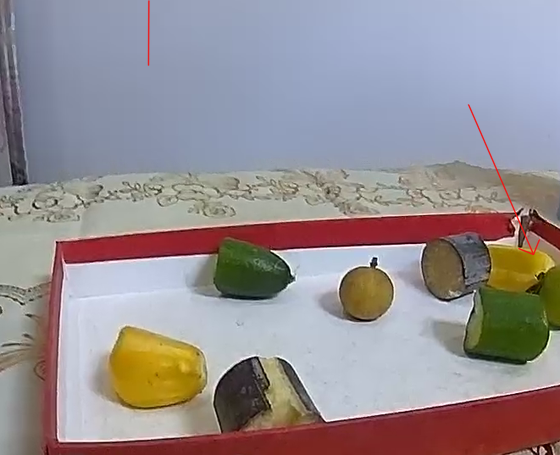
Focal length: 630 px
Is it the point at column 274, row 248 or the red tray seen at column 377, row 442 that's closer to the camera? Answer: That would be the red tray seen at column 377, row 442.
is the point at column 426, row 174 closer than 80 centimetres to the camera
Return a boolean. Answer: true
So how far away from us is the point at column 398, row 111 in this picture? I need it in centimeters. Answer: Close to 115.2 centimetres.
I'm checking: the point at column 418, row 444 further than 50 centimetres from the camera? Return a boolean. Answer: false
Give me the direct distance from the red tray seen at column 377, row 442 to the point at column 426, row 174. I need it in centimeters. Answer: Roughly 48.3 centimetres.
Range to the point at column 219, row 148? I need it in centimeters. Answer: It's about 122.2 centimetres away.
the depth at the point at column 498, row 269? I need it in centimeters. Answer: The depth is 38.3 centimetres.
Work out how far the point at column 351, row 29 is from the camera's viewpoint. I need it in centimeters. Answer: The depth is 111.5 centimetres.
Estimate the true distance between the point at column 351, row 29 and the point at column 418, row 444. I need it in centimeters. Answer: Roughly 100.5 centimetres in a straight line.
